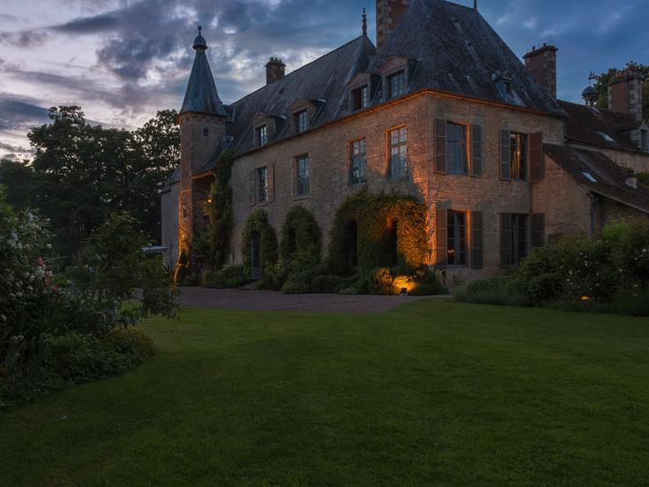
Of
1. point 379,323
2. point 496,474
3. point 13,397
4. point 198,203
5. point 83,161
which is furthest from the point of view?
point 83,161

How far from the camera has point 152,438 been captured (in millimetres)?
3846

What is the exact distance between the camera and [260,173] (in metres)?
26.5

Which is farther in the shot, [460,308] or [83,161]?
[83,161]

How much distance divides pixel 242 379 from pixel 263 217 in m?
20.3

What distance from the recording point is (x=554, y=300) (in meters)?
12.1

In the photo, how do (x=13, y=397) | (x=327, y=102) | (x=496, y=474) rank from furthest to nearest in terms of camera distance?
(x=327, y=102) → (x=13, y=397) → (x=496, y=474)

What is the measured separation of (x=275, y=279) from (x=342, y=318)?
12200 mm

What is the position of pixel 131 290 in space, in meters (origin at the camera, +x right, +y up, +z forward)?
(-2.58, -0.63, 7.18)

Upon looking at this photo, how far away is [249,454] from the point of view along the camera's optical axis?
3554 millimetres

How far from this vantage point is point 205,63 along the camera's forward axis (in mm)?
30417

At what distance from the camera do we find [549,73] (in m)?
25.3

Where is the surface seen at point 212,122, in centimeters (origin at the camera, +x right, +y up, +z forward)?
(-632, 683, 3047)

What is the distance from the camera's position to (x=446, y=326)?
9315 mm

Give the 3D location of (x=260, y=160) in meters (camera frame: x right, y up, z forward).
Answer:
(-3.12, 4.01, 26.14)

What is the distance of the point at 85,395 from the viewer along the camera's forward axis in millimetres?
4966

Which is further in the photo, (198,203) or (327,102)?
(198,203)

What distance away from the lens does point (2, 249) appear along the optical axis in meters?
5.37

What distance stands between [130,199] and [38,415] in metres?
37.6

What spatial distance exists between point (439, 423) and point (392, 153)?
16.1 m

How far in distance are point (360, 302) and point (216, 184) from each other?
15.8 m

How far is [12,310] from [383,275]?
13304 mm
